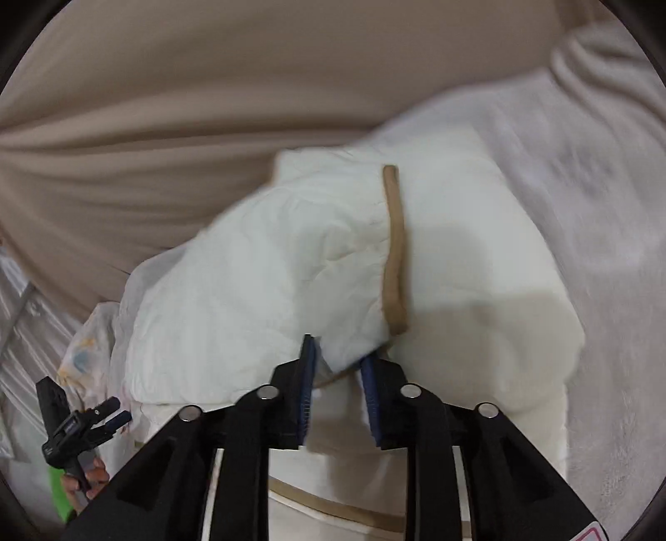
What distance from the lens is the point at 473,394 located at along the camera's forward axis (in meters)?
0.103

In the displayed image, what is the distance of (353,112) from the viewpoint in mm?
222

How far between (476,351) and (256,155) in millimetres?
263

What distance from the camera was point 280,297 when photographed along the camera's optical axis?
0.532 ft

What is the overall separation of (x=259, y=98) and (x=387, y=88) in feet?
0.406

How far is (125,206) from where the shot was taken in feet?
0.793

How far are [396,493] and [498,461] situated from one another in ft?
0.301

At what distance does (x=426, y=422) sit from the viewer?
2.64 inches

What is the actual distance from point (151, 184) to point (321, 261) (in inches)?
9.48

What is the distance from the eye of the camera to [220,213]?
0.997 ft

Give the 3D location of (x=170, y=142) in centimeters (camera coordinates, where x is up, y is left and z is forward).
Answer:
(14.0, 16.8, 19.6)

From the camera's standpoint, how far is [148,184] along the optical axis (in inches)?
9.01

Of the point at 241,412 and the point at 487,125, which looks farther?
the point at 487,125

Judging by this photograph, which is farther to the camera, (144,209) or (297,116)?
(144,209)

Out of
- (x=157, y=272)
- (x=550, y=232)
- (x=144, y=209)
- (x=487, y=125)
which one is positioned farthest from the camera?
(x=157, y=272)

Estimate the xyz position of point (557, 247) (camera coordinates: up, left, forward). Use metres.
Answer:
(0.019, -0.132, 0.111)

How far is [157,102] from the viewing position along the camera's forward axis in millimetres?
154

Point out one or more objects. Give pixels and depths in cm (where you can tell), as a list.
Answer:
- jacket sleeve (291,266): 16.4 cm
- grey blanket (583,187)
